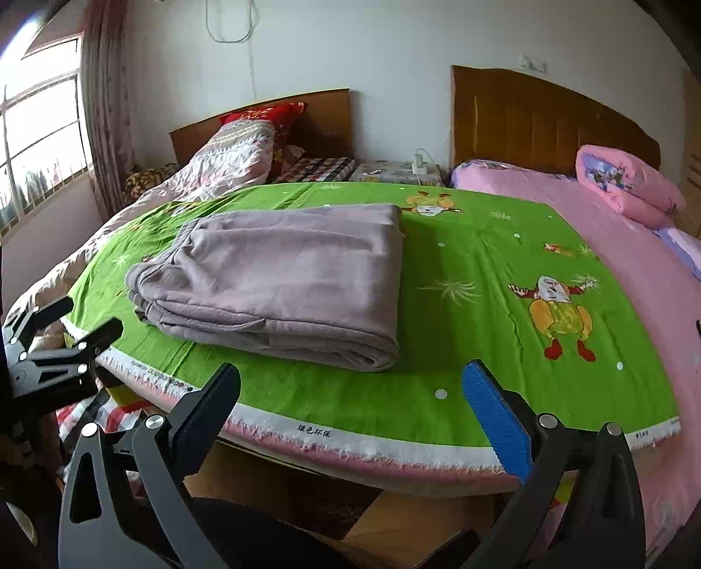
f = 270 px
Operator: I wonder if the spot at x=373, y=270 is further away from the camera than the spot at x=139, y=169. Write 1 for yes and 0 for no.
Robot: 0
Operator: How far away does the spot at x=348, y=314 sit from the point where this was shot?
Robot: 0.210 m.
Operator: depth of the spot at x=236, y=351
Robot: 0.244 m.
